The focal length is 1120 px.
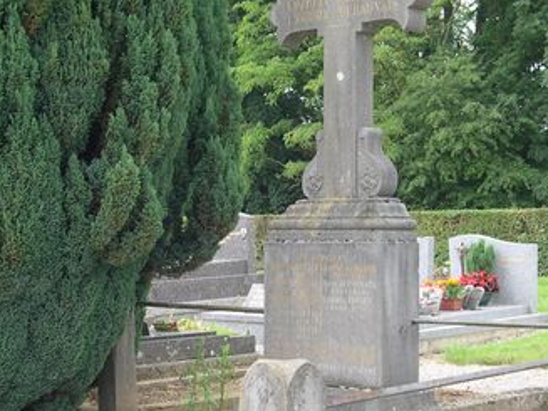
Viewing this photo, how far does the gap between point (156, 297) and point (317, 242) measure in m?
8.71

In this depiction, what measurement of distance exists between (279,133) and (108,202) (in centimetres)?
2747

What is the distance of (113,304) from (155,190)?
755 millimetres

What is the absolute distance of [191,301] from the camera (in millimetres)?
15842

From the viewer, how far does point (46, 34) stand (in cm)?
616

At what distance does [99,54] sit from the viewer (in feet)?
20.2

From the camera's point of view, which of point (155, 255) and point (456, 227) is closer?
point (155, 255)

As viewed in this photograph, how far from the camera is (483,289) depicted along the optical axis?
15950mm

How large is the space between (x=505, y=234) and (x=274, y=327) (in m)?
21.3

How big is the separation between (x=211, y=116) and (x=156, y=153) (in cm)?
108

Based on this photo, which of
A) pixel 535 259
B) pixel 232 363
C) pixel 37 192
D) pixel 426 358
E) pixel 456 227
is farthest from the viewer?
pixel 456 227

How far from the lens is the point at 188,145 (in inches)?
292

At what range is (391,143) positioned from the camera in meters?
31.0

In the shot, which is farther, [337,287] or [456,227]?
[456,227]

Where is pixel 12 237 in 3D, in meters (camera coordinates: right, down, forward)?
(-1.38, 0.17, 5.84)

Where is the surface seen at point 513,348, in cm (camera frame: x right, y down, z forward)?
(265, 158, 1257)

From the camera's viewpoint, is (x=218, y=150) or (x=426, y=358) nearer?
(x=218, y=150)

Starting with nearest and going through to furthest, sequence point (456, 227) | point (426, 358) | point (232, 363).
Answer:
point (232, 363), point (426, 358), point (456, 227)

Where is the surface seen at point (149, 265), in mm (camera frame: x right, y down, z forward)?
(-831, 404, 7466)

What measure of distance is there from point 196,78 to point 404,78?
24.7m

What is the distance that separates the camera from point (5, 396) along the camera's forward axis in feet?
20.9

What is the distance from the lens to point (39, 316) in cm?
622

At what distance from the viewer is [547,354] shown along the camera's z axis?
11913mm
